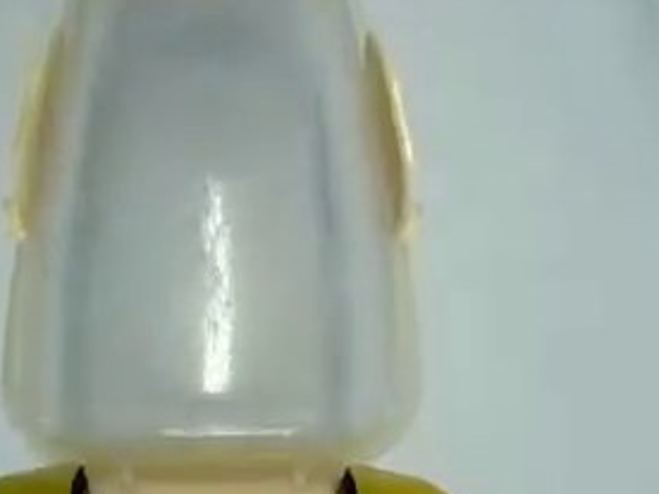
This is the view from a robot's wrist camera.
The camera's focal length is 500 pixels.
the spot at pixel [41, 20] distance to camera:
226 mm.
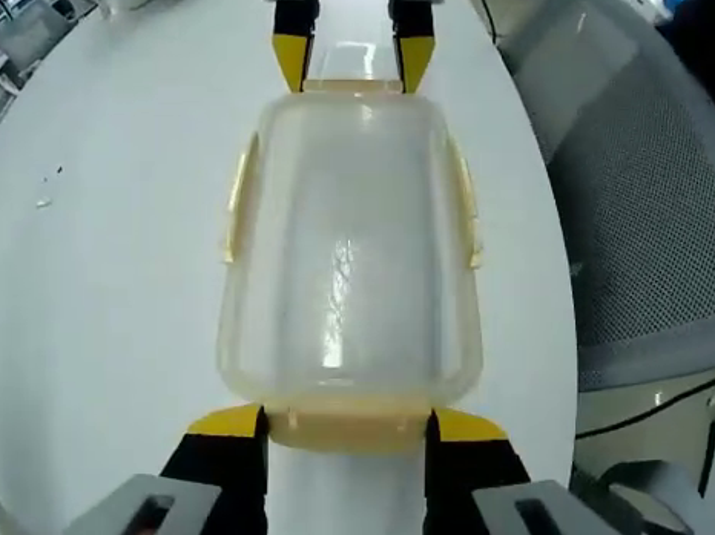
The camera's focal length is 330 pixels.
the spot at pixel [135, 344] distance to camera:
223 mm.
